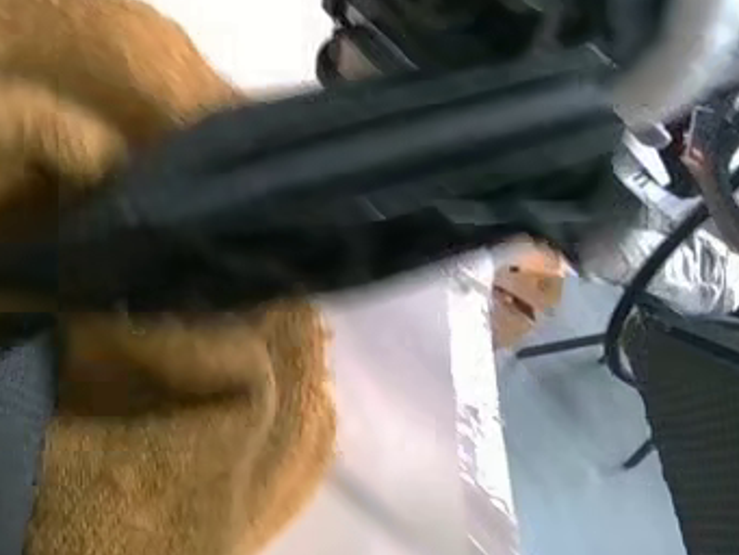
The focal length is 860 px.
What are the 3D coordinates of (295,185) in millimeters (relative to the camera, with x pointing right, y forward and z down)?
(-7, 87, -9)

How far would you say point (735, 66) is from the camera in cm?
14.0

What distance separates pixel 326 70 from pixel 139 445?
8.2 centimetres

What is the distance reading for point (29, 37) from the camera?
0.09 metres

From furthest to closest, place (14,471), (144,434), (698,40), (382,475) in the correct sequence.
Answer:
(382,475)
(698,40)
(144,434)
(14,471)

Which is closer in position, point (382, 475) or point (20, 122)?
point (20, 122)

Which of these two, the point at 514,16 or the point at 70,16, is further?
the point at 514,16

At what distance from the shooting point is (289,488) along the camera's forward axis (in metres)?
0.13

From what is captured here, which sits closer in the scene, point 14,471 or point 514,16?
point 14,471

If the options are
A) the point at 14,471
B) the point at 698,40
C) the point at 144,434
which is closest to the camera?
the point at 14,471

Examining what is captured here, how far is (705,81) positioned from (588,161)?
1.66 inches

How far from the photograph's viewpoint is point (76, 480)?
0.302ft

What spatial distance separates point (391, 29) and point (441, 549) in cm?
11.1

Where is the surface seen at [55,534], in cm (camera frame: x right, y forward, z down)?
(-3.3, 8.7, 2.7)

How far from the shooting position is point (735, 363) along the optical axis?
8.3 centimetres

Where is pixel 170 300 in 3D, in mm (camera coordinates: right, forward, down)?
(-21, 89, 3)

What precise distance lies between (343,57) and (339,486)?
0.08m

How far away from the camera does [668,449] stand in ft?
0.31

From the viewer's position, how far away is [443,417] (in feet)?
0.73

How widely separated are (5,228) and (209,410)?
3.3cm

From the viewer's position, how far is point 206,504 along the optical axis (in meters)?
0.10

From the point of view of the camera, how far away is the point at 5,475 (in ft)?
0.25
